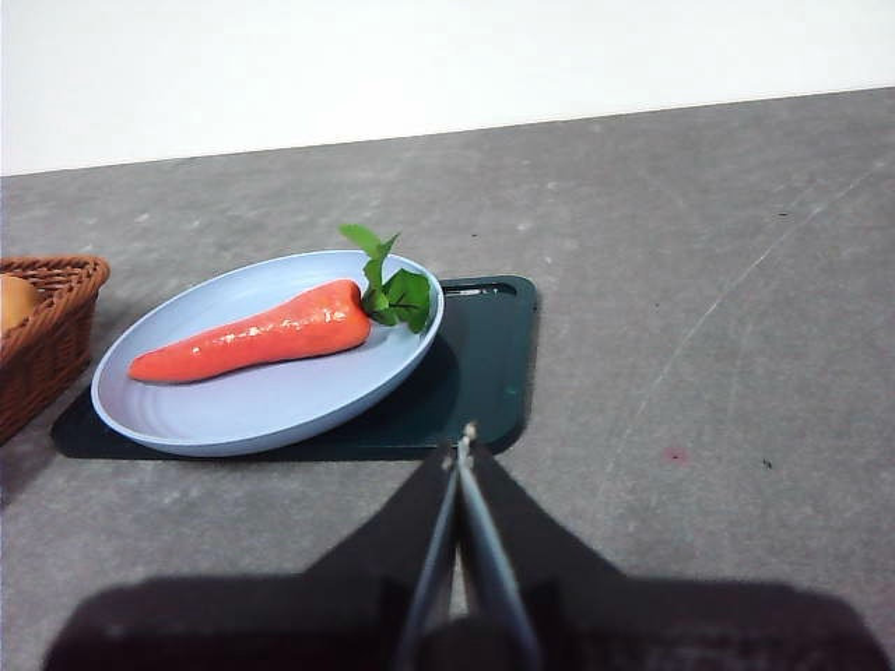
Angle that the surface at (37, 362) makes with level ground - 61 degrees
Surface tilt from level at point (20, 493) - 0 degrees
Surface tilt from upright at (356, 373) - 90 degrees
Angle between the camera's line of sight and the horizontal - 33 degrees
